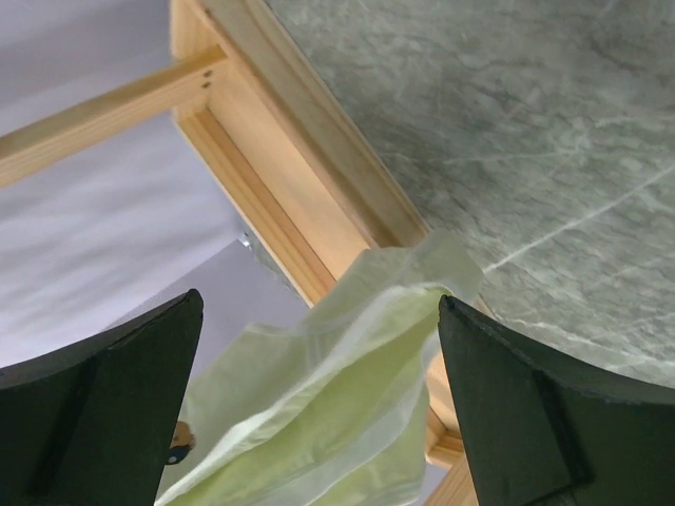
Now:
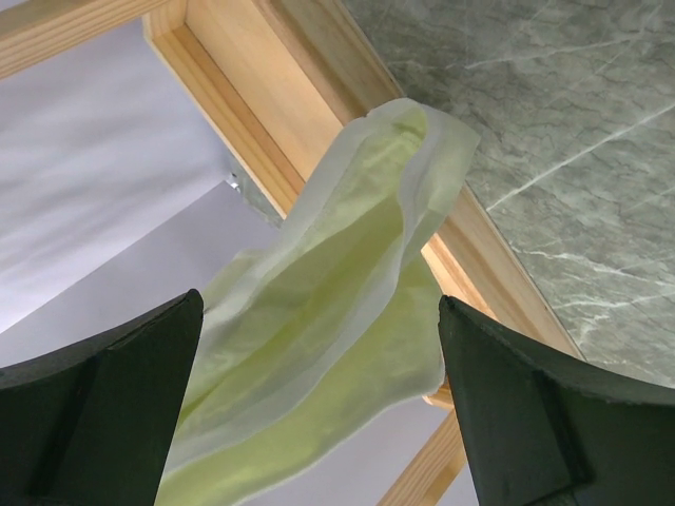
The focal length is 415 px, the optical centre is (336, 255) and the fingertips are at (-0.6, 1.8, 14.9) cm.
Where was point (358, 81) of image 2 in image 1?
[353, 170]
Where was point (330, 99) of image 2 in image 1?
[329, 185]
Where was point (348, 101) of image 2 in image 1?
[345, 187]
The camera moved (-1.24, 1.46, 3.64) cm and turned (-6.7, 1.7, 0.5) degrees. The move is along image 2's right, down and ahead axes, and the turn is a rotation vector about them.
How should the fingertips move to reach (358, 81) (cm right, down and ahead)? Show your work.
Match in image 1: (353, 170)
Lens distortion: small
Without the rotation = (353, 170) rotated by (6.7, -1.7, -0.5) degrees = (340, 118)
Parallax in y = 118 − 81 = 37 px
Pixels from centre = 118 − 255 = -137 px
Depth = (focal length × move down − pixels from centre × move ahead) / parallax = (415 × 1.46 − (-137) × 3.64) / 37 = (605.9 − (-498.68)) / 37 = 1104.58 / 37 = 29.9 cm
Right of the camera ≈ 1.6 cm
Down from the camera ≈ -12.7 cm
From the fingertips = (right, down, depth) − fingertips = (1.6, -12.7, 29.9) − (-0.6, 1.8, 14.9) = (2.2, -14.5, 15.0) cm
Between the fingers? no
